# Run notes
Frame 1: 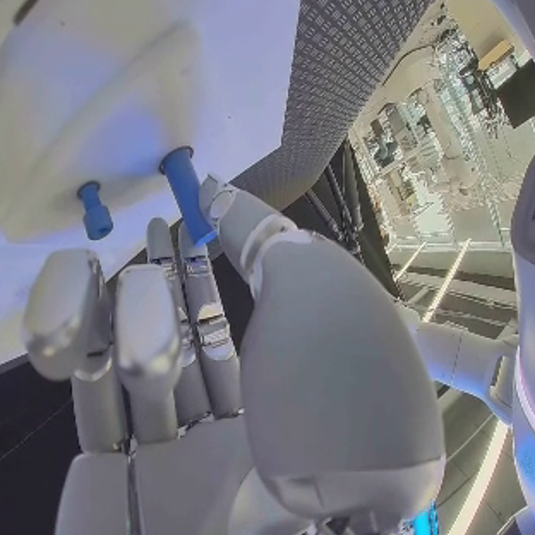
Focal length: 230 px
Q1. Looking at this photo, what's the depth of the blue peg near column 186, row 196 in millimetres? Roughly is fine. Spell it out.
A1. One hundred eighteen millimetres

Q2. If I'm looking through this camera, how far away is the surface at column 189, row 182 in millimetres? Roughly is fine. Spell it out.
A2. One hundred eighteen millimetres

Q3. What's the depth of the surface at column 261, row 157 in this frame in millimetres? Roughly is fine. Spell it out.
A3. Two hundred twenty millimetres

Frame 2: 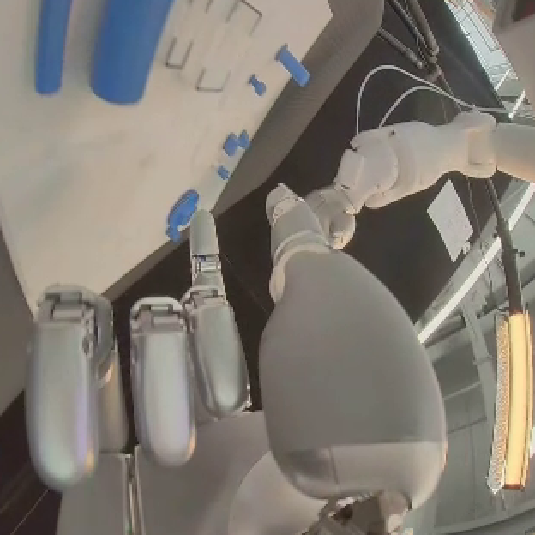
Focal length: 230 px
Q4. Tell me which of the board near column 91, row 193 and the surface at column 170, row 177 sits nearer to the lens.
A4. The board near column 91, row 193

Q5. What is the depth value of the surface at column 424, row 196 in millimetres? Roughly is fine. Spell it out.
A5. Nine hundred eighty-seven millimetres

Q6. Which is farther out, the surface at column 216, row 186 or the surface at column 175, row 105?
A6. The surface at column 216, row 186

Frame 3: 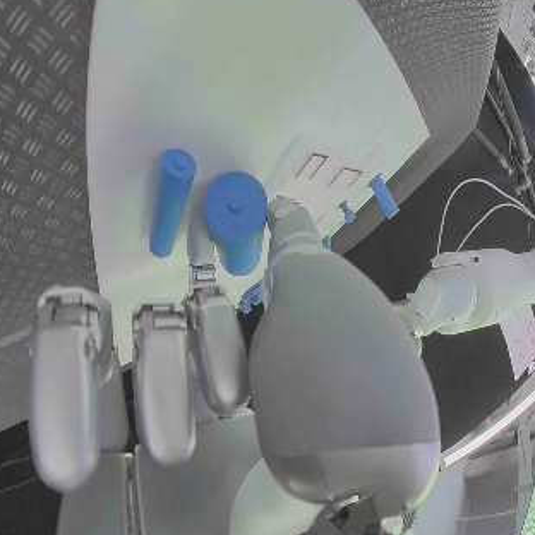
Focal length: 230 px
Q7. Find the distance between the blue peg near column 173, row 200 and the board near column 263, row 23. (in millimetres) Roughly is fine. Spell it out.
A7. Sixty-five millimetres

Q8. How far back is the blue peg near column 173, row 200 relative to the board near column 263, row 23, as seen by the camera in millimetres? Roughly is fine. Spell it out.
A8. Twenty-four millimetres

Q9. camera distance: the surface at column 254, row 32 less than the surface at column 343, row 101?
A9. Yes

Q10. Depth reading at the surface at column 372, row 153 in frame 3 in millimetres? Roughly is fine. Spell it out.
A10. Two hundred ten millimetres

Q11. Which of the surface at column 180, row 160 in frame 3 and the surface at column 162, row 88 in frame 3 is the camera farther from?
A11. The surface at column 180, row 160 in frame 3

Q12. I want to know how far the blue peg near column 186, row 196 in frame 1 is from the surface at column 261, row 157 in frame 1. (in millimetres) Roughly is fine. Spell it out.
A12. One hundred twenty-three millimetres

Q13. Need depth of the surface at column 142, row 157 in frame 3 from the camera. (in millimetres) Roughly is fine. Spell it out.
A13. Eighty-one millimetres

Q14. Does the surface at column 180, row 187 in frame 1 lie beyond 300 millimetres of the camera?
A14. No

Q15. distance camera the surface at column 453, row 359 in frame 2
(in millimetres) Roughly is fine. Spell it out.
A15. Two thousand three hundred fifty-three millimetres

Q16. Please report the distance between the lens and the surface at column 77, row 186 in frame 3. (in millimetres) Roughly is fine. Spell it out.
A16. Seventy-four millimetres

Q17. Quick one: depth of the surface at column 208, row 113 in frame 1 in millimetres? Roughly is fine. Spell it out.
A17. One hundred thirteen millimetres

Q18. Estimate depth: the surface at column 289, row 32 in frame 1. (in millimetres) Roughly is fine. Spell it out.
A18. Ninety-four millimetres

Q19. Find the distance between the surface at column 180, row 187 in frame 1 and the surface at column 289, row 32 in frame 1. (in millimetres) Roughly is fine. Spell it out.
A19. Eighty-seven millimetres

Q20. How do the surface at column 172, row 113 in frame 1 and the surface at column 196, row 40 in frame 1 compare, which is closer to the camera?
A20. The surface at column 196, row 40 in frame 1

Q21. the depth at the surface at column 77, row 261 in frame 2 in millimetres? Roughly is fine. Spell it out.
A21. One hundred ninety-four millimetres

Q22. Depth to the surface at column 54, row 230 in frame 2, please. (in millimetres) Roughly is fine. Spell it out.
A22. One hundred thirty-six millimetres

